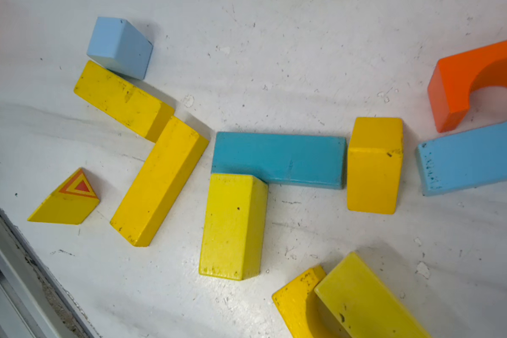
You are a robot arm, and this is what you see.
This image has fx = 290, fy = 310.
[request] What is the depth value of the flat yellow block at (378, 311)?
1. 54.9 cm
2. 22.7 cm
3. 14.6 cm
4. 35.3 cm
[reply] 3
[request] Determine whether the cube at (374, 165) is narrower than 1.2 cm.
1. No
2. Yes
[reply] 1
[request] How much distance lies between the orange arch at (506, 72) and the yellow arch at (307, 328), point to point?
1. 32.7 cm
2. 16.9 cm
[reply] 2
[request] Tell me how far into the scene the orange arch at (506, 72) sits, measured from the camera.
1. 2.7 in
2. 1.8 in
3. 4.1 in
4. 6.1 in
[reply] 4
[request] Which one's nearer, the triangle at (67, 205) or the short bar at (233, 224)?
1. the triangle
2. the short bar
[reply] 2
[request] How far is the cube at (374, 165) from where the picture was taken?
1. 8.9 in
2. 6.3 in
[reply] 2
